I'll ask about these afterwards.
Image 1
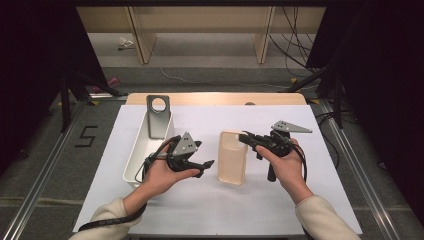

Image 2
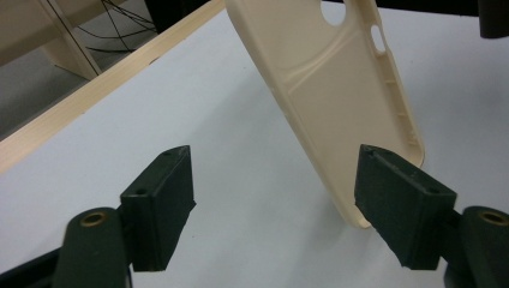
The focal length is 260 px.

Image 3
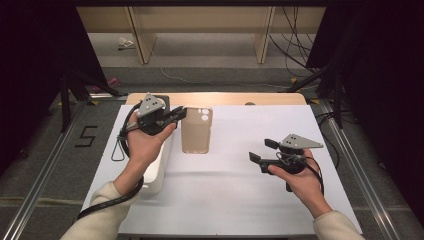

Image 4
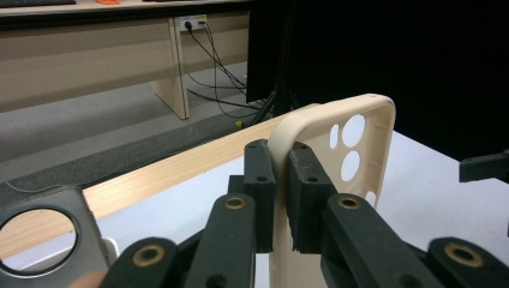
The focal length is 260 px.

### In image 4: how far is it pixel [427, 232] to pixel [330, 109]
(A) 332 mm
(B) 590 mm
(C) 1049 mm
A

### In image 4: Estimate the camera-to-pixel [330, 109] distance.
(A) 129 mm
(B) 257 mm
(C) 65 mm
A

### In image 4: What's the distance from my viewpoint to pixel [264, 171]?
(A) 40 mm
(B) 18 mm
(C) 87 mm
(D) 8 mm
C

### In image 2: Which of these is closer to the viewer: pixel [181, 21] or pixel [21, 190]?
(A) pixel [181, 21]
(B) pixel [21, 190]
B

